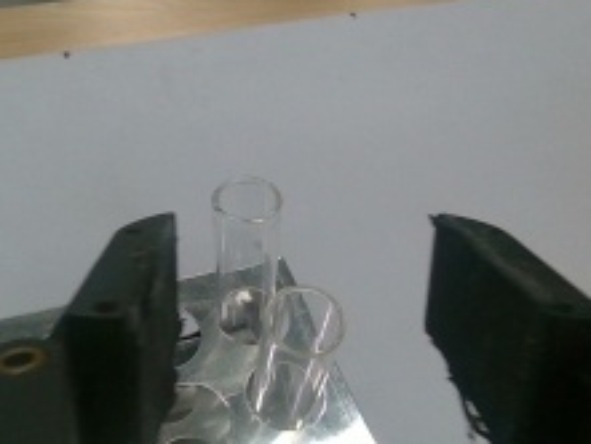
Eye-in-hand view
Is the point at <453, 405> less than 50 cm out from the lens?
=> Yes.
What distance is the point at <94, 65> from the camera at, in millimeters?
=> 343
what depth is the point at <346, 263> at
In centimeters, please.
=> 26.5
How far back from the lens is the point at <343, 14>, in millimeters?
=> 425
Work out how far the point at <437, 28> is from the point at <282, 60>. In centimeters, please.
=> 12.7
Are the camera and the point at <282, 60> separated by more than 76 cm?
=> No.
